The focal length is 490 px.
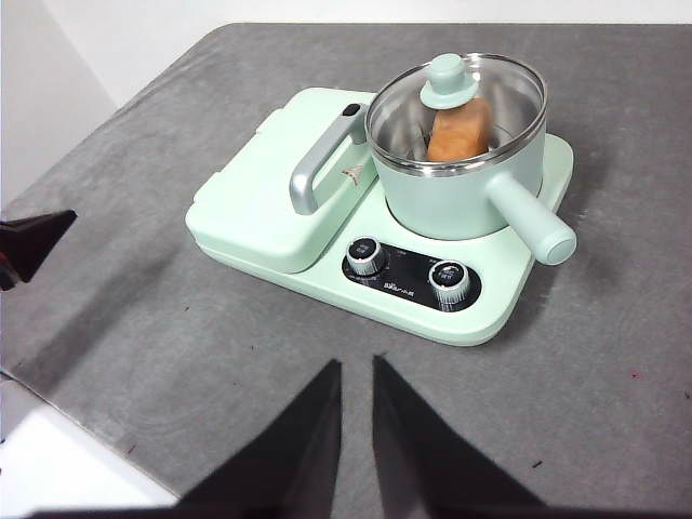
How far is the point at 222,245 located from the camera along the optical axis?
50.7 centimetres

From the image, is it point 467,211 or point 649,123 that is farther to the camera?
point 649,123

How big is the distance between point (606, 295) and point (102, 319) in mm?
547

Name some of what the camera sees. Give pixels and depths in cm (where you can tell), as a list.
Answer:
- glass lid (500, 84)
- mint-green small steamer (444, 200): 41.1 cm
- chrome handle (320, 162): 46.8 cm

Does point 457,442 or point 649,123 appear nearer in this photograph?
point 457,442

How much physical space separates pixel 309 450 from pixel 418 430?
19 millimetres

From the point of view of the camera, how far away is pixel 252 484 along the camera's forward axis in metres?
0.071

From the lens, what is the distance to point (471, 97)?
408 millimetres

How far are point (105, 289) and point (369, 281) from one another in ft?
1.216

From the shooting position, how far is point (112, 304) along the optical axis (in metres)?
0.597

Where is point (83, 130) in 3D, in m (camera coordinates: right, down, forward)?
(-0.833, -0.393, 1.507)

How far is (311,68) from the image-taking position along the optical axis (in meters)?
0.842

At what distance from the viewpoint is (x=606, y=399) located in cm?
38.2

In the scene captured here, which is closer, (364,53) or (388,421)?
(388,421)

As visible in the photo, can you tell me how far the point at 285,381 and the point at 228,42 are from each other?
0.800 m

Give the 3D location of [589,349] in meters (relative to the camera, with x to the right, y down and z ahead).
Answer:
(0.197, 0.077, 0.410)

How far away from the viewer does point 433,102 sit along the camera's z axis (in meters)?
0.408

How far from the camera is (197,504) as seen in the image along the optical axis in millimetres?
67
